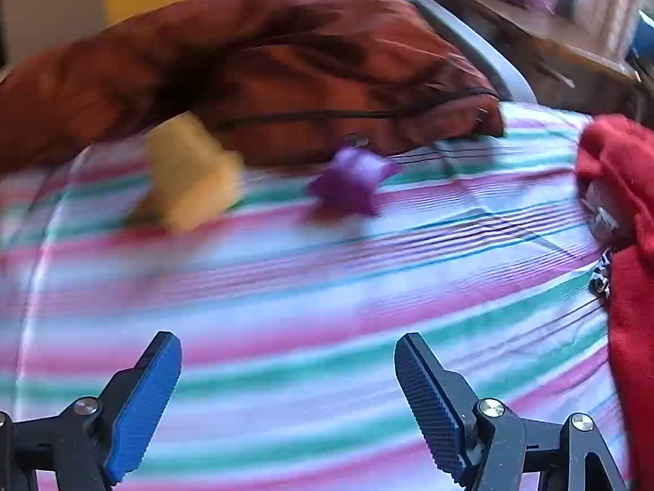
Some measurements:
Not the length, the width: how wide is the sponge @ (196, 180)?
5.7 centimetres
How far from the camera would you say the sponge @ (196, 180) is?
21.5 centimetres
